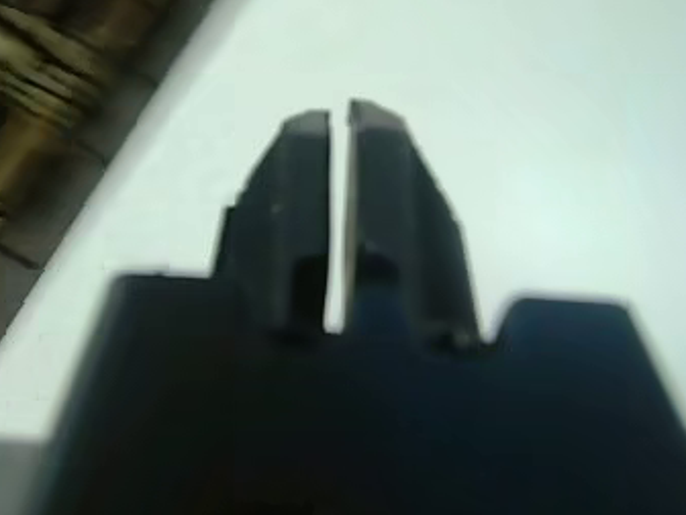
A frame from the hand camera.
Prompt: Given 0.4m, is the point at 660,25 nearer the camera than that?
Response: Yes.

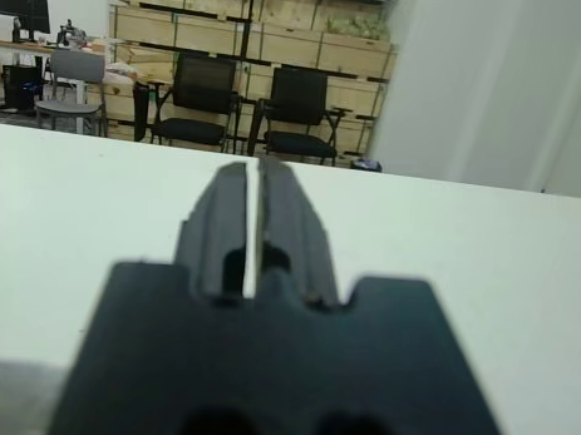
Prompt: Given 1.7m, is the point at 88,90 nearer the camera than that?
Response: No.

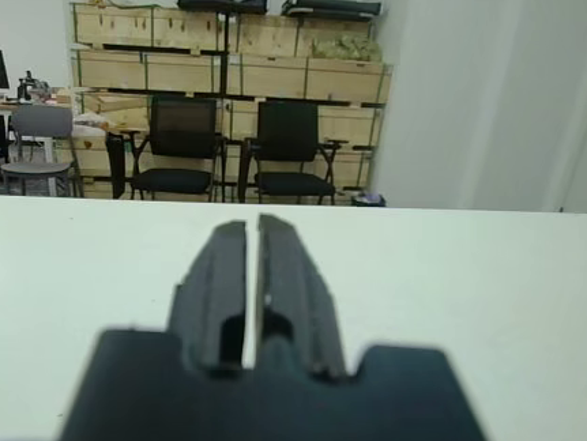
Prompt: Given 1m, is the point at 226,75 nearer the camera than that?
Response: No.

